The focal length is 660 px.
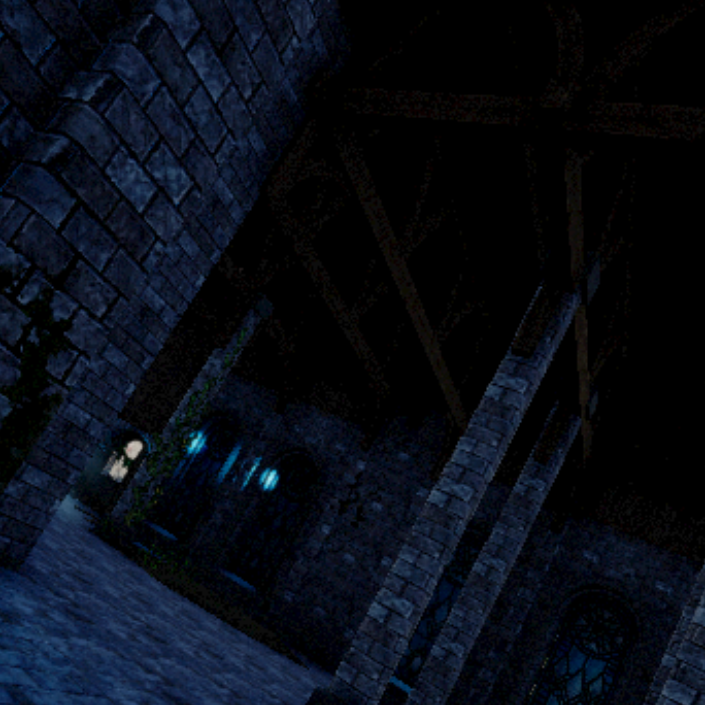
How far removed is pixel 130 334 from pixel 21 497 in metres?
2.10

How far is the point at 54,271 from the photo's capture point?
9.73ft

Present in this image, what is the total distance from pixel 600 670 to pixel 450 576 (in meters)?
3.55

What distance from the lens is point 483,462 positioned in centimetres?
873

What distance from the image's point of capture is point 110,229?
10.4 feet

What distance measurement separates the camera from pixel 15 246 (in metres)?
2.77

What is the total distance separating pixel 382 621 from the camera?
316 inches

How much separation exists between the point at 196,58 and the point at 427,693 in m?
10.8

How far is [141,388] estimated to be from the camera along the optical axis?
21.6 m

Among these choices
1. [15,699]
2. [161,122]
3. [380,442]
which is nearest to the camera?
[161,122]

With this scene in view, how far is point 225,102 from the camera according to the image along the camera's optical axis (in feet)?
11.9

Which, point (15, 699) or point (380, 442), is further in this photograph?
point (380, 442)

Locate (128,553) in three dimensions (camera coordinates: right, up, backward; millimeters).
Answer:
(-5058, -4532, -13872)

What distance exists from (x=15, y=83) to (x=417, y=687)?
439 inches

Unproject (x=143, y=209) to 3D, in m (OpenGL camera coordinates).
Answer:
(-1.10, 0.73, -3.33)

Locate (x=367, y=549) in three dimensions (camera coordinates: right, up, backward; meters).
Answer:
(0.27, -5.00, -16.49)

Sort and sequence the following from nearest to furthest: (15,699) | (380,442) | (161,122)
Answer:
(161,122) < (15,699) < (380,442)

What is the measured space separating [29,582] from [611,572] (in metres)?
12.4

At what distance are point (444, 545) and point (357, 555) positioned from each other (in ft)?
28.3

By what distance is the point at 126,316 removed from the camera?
6.96 meters

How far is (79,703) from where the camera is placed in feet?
13.7

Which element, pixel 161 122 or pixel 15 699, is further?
pixel 15 699
